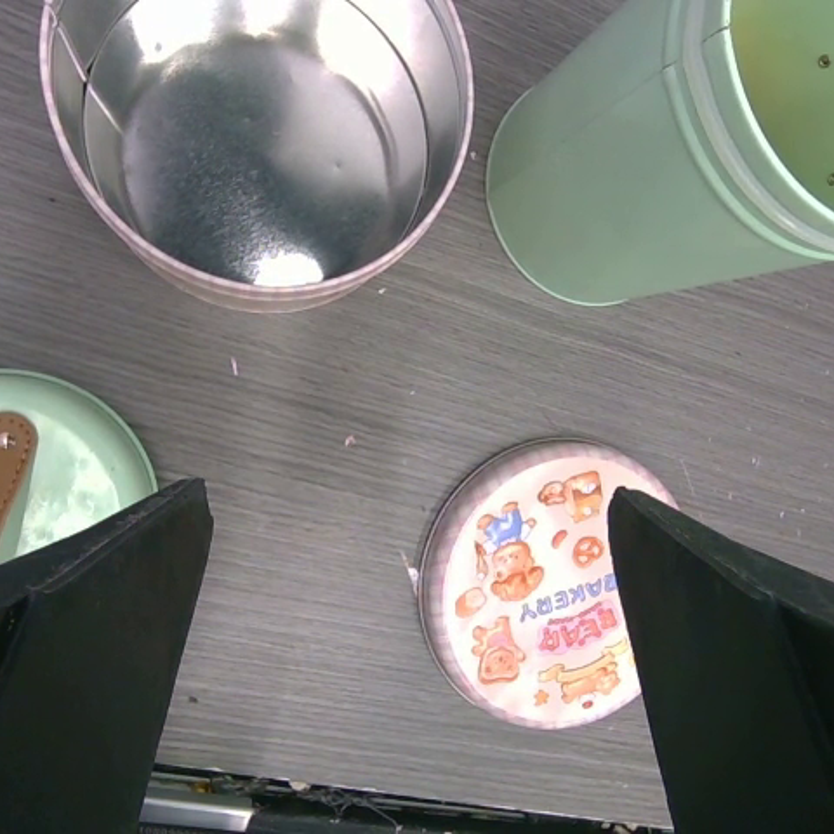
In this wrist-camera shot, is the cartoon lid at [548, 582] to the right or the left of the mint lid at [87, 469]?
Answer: Right.
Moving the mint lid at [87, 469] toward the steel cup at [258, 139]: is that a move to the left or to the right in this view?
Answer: Right.
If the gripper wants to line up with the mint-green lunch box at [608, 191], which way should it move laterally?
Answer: Right.
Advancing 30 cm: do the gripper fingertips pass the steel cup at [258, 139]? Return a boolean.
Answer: True
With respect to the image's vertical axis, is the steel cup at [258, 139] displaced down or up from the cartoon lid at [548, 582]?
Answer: Up.
